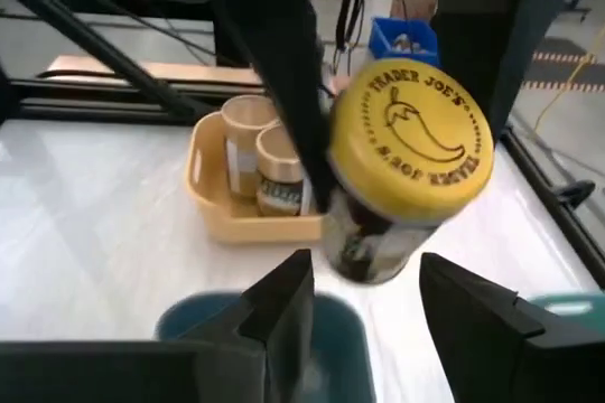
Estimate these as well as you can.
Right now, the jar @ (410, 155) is 3.8 cm from the gripper tips.
